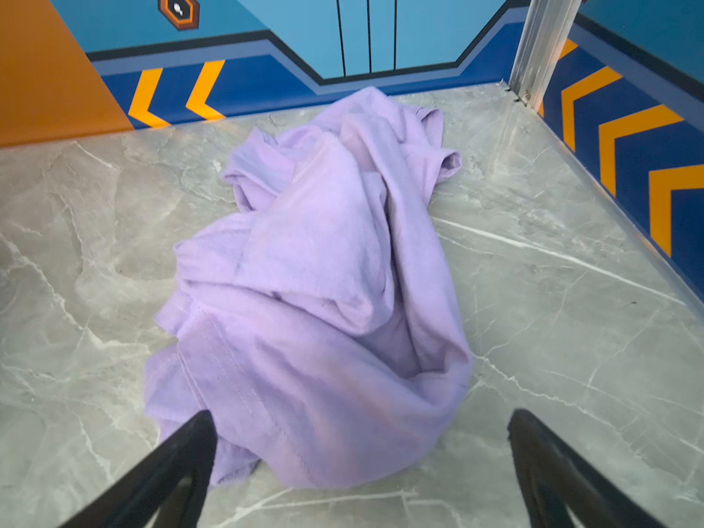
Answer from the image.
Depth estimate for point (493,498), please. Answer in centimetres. 16.1 centimeters
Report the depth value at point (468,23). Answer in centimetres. 38.7 centimeters
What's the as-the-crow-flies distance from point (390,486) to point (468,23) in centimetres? 49.5 centimeters
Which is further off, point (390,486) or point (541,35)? Point (541,35)
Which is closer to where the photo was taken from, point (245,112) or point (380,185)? Point (380,185)
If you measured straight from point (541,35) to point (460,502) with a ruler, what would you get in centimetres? 49.8 centimeters
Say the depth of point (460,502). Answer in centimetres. 16.2 centimeters
